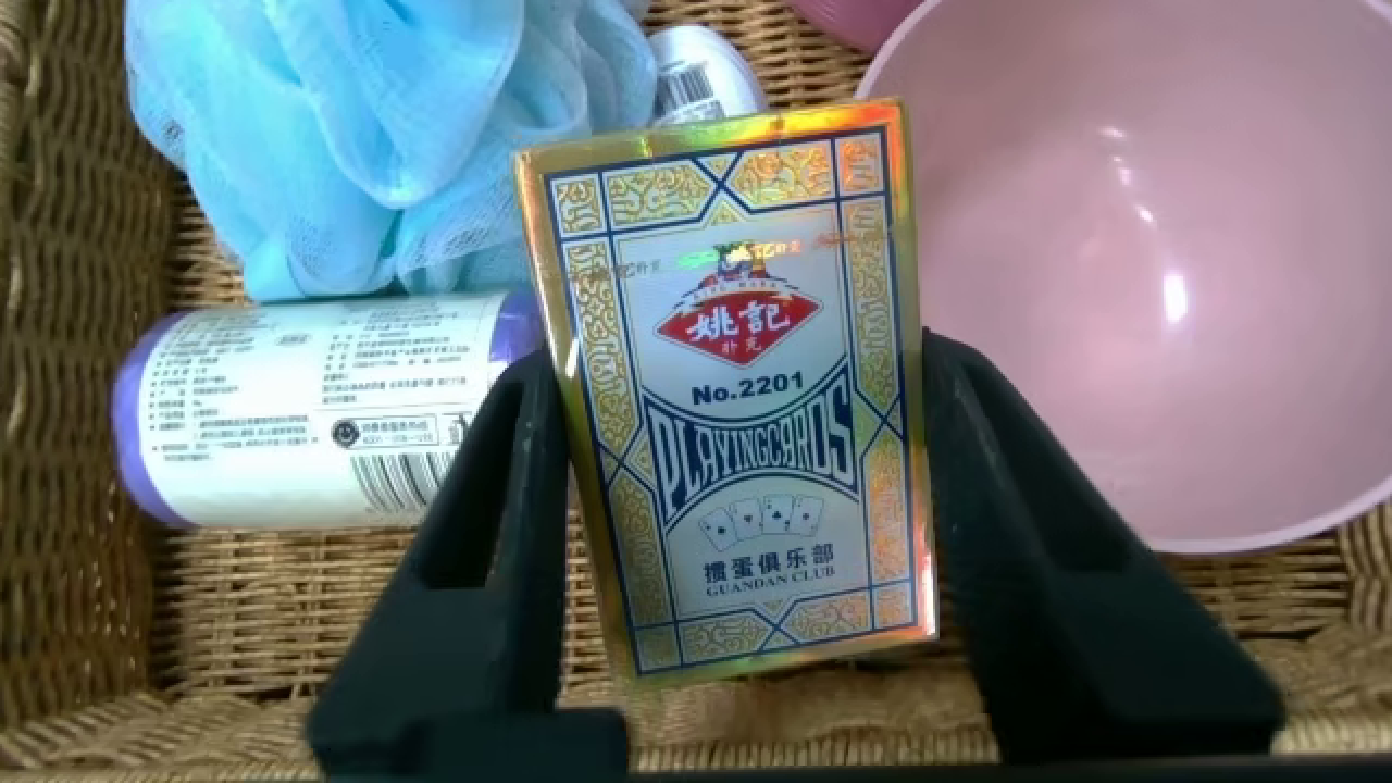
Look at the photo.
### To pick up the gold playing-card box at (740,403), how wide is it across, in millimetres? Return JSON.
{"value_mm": 55}

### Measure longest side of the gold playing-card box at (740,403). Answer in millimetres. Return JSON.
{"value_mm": 90}

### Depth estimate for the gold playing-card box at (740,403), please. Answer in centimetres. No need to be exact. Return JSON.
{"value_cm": 11}

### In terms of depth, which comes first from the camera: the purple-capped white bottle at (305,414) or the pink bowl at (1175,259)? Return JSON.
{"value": "purple-capped white bottle"}

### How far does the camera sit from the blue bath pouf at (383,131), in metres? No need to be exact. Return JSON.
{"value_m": 0.15}

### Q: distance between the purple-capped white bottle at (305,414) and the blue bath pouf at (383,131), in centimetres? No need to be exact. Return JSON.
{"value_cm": 8}

